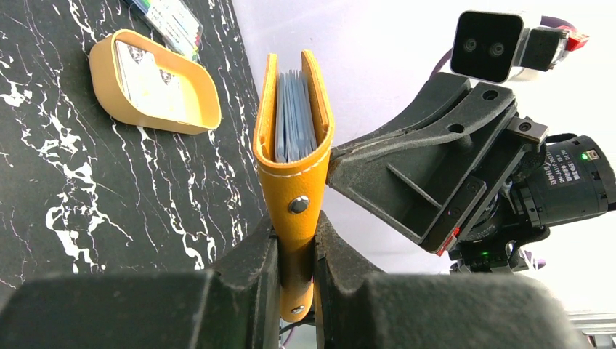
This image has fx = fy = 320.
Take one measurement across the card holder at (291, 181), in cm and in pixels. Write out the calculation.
Real size ≈ 1.9 cm
Opposite edges: (260, 181), (324, 189)
Size in pixels = sqrt((324 - 260)^2 + (189 - 181)^2) = 64 px
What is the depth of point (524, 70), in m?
0.198
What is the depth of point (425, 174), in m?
0.178
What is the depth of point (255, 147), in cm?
8.8
